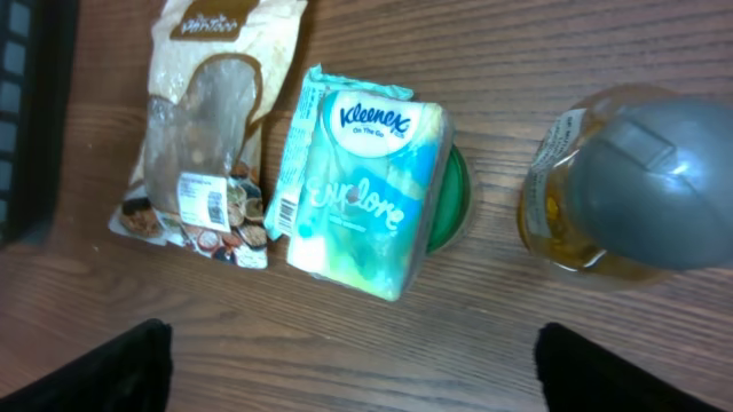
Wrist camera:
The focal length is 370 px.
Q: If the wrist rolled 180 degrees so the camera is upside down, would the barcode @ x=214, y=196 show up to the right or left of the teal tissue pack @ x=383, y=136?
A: right
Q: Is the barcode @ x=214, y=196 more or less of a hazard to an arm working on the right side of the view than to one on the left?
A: less
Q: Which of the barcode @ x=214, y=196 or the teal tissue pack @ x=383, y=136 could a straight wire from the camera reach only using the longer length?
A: the barcode
